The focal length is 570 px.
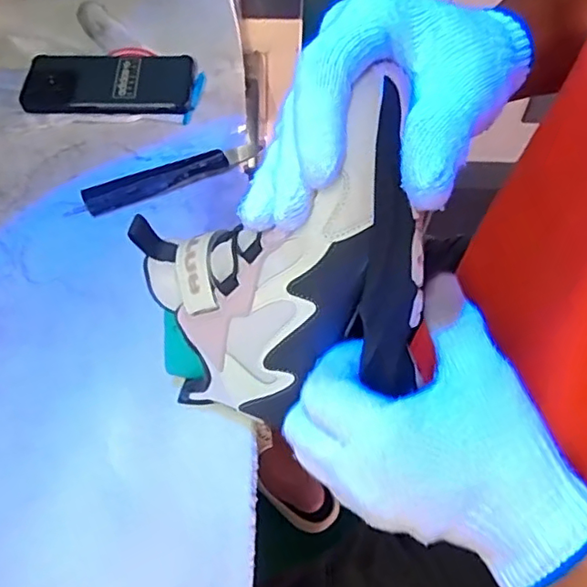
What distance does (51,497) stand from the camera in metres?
0.34

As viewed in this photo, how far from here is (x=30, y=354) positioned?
1.324 feet

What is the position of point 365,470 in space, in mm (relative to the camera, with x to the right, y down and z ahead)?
(34, 84, 269)

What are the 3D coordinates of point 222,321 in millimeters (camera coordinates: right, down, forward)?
(-40, 16, 320)

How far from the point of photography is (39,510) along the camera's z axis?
0.34 metres

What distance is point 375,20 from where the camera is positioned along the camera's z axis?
0.25 meters

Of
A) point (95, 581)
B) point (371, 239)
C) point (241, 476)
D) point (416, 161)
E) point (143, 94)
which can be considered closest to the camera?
point (416, 161)

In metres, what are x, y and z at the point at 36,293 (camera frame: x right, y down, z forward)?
(-0.197, 0.000, 0.435)

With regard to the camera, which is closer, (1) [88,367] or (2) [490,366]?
(2) [490,366]

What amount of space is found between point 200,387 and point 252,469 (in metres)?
0.06

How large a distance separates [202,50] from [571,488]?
534 mm

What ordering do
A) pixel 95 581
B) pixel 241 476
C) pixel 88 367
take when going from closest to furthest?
pixel 95 581 → pixel 241 476 → pixel 88 367

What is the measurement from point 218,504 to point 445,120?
0.833 ft

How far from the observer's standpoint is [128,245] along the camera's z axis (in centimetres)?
47.0

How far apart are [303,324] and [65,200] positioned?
0.980 ft

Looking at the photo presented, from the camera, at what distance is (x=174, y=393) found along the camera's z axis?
38.9 centimetres

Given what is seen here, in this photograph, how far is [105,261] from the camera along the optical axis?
46.0 cm

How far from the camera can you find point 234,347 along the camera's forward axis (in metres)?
0.33

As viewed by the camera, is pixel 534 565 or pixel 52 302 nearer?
pixel 534 565

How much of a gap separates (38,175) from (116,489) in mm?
306

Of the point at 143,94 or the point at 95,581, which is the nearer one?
the point at 95,581

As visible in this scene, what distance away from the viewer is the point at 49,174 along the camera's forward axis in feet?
1.70

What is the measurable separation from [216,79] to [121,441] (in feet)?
1.32
